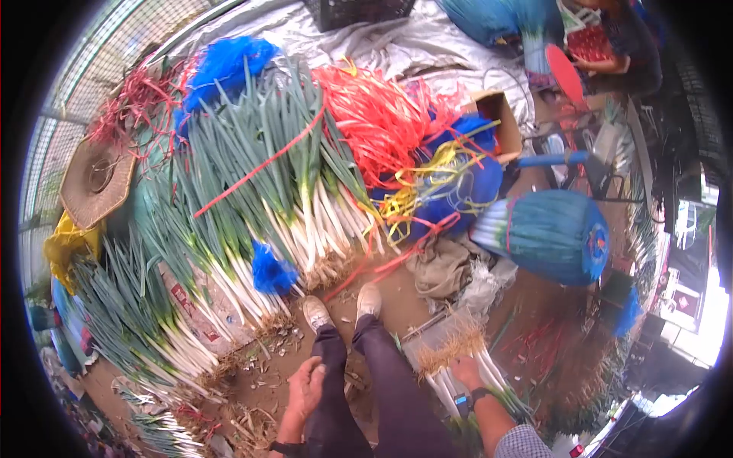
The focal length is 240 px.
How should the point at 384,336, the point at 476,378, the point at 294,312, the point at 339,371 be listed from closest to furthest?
the point at 476,378
the point at 339,371
the point at 384,336
the point at 294,312

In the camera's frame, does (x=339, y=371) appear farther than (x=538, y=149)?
No

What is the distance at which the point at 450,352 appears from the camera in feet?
2.285

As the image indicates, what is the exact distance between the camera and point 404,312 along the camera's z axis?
1.053m

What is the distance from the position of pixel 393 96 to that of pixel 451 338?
872 mm

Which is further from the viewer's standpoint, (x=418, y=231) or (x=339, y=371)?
(x=418, y=231)

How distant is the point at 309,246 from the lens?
2.718 feet

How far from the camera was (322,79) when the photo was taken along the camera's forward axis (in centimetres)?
73.0

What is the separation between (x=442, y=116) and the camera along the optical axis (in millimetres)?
778

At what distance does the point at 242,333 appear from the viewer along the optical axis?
0.865 meters

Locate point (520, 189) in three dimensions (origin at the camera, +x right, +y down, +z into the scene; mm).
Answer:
(716, -236, 1005)

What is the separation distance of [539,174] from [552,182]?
126 mm

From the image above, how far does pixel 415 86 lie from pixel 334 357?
105.4 centimetres

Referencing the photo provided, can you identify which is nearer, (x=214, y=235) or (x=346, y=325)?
(x=214, y=235)

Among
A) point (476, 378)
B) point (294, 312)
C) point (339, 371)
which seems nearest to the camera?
point (476, 378)

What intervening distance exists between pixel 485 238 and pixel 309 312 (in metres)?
0.774

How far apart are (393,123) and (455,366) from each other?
82.8 centimetres

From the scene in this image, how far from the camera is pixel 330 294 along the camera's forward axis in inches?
37.85

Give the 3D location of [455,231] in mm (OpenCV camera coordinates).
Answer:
(330, -20, 960)

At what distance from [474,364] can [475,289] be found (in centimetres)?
42.6

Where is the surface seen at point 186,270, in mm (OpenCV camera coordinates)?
(-833, 148, 767)

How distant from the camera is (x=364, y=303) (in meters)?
0.935

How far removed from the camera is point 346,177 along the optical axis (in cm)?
80.1
